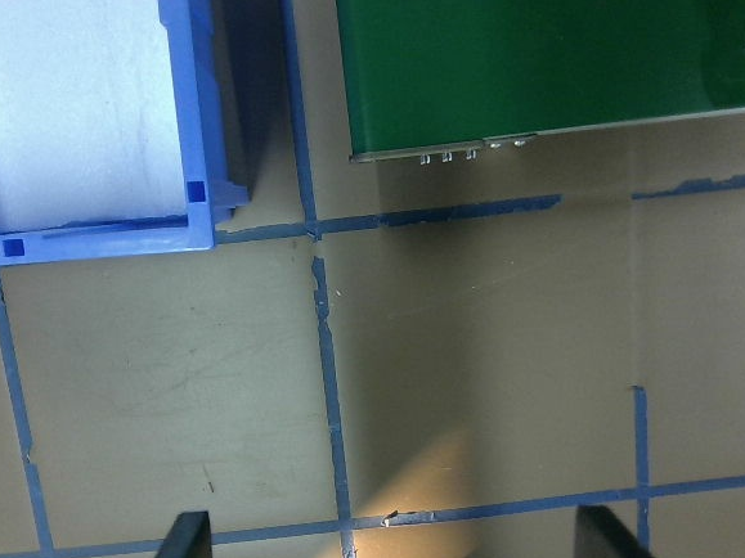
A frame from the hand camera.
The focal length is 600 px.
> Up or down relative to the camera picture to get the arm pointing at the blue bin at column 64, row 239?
Move the hand up.
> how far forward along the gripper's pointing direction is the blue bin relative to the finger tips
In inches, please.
Around 5.7 in forward.
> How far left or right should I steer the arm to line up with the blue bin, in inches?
It comes to 6.0 in left.
